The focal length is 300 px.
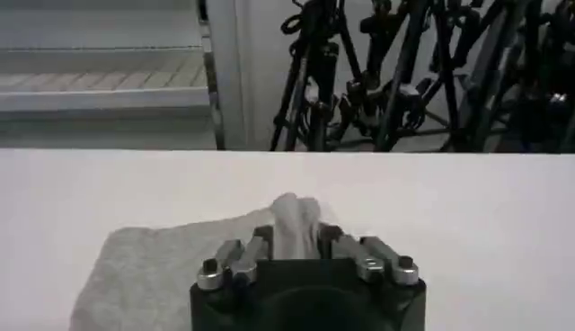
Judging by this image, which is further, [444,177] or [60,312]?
[444,177]

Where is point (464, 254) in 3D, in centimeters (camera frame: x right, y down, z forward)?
(11.2, 5.3, 19.0)

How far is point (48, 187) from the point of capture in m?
0.238

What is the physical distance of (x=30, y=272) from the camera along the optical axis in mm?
177

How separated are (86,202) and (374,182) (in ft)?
0.739

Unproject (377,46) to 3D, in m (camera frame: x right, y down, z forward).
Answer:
(0.226, -0.326, 0.773)

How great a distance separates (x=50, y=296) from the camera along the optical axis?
0.165 meters

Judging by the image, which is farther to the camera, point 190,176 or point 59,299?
point 190,176

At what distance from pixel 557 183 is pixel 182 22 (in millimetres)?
998

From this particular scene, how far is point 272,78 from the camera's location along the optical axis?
3.705 feet

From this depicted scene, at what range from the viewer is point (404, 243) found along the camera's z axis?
0.196 m

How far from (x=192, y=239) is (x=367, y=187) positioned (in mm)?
138

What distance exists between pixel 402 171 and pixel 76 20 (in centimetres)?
109.7

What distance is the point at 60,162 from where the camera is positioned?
264 millimetres

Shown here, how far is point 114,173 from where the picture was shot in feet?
0.830

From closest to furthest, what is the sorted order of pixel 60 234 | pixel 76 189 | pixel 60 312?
pixel 60 312 → pixel 60 234 → pixel 76 189

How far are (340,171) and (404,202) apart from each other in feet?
0.194

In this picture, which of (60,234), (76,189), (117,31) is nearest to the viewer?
(60,234)

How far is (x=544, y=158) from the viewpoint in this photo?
27.7 centimetres

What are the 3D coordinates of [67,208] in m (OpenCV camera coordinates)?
(-0.166, 0.027, 0.219)

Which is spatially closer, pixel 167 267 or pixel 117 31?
pixel 167 267

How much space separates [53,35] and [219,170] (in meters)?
1.036

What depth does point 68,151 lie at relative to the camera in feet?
0.913
